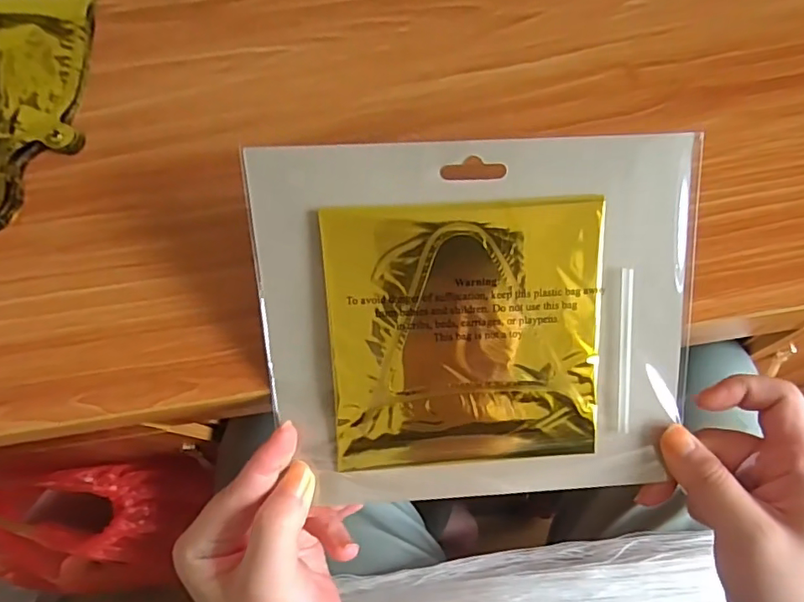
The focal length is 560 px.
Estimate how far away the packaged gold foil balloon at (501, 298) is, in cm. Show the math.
Endpoints: (258, 307), (689, 307)
True size ≈ 19.6 cm
Size in pixels = 689 - 258 = 431 px
Distance from the camera = focal length * true size / size in pixels = 560 * 19.6 / 431 = 25.5 cm
